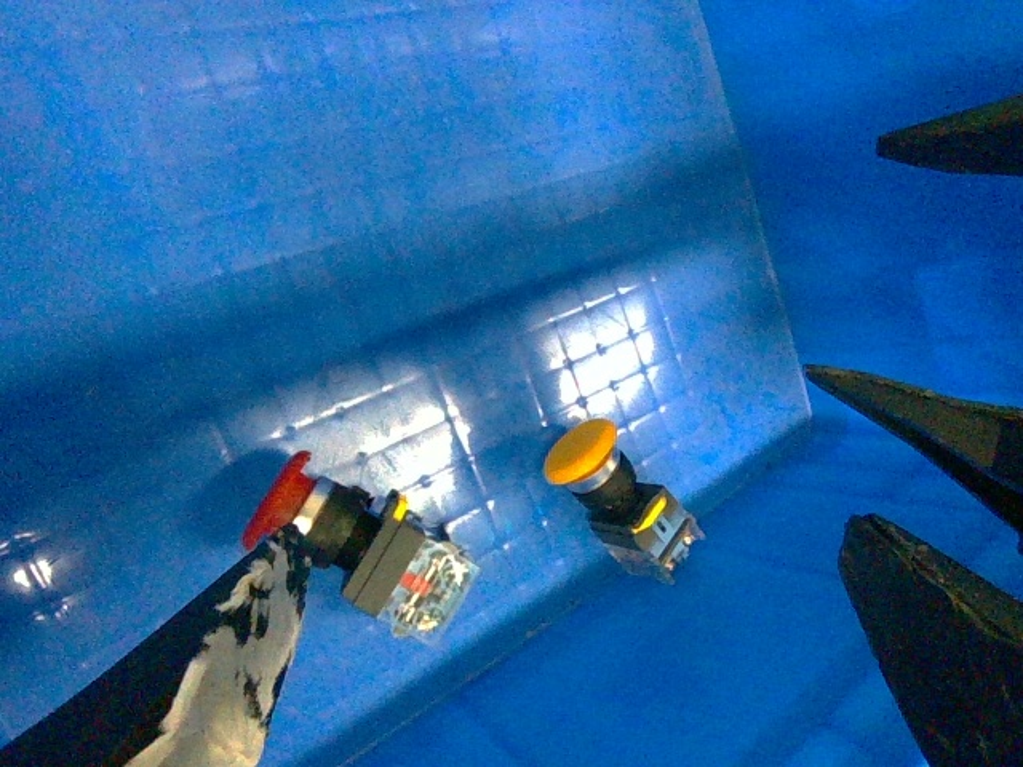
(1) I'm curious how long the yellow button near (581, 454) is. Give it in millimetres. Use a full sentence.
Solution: The true length of the yellow button near (581, 454), not its pixel size, is 37 mm.
